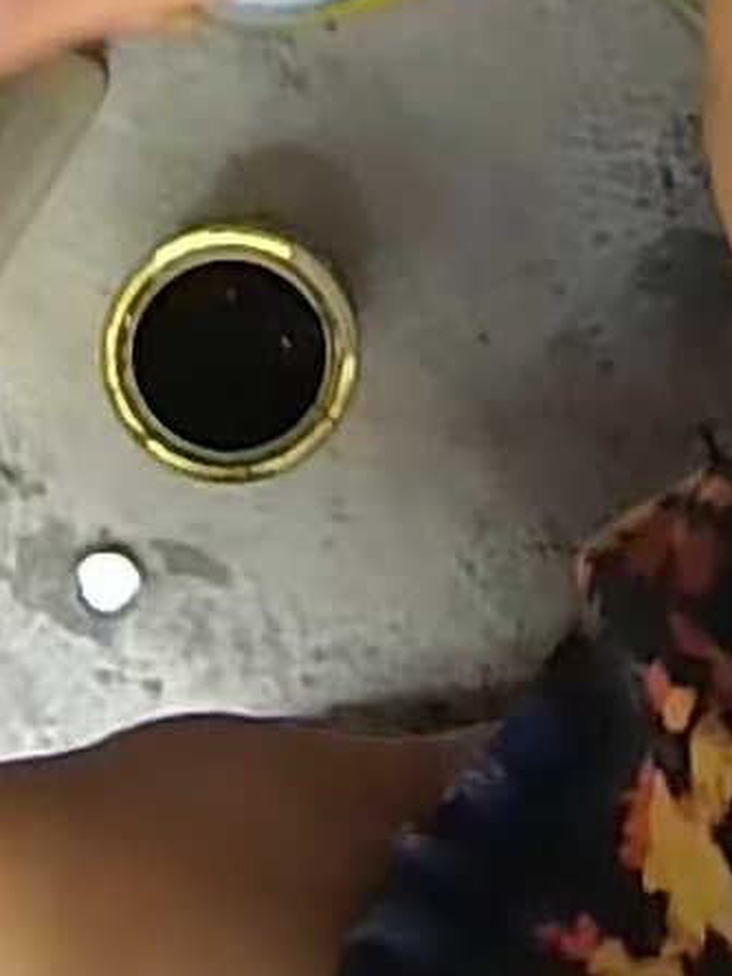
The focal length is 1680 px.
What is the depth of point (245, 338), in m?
0.705
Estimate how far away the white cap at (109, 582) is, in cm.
83.6
